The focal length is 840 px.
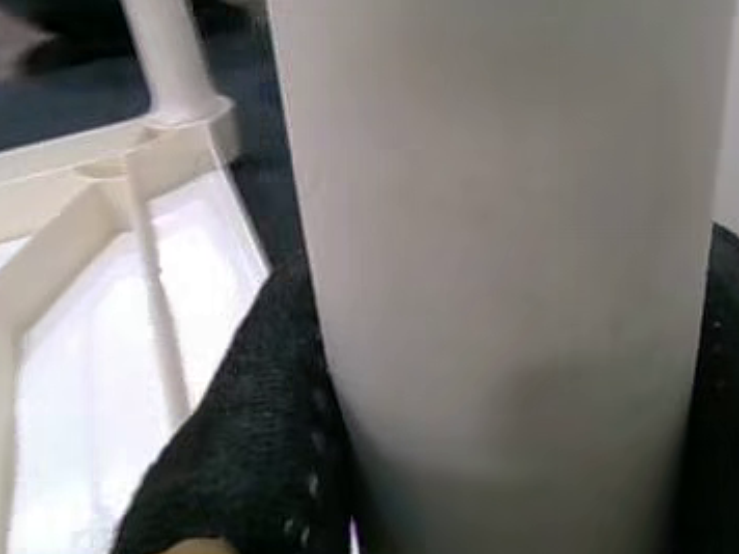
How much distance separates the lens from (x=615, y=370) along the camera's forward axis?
60 mm

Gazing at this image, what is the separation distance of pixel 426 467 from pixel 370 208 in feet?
0.07

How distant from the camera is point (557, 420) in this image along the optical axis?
0.204 ft

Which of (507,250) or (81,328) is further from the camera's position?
(81,328)

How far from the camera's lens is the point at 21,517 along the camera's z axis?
0.828 feet

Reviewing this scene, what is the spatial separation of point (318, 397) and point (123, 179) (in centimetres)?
35.6

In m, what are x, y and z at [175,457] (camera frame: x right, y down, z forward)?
(-0.014, 0.013, 0.064)

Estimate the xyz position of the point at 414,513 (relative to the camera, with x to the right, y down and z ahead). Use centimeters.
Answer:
(0.4, 2.0, 7.1)

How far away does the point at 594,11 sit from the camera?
51 millimetres

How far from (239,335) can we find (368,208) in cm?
2.0

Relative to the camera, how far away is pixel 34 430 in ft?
0.93

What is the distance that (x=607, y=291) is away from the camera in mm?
57

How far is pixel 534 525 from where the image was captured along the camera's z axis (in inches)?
2.65

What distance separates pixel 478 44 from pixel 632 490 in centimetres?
3.8

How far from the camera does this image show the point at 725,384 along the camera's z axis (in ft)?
0.22

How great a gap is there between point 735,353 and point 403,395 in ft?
0.09

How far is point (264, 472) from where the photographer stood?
0.200 feet

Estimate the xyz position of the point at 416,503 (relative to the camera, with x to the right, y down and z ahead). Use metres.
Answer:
(0.004, 0.019, 0.070)

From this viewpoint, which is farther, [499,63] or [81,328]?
[81,328]
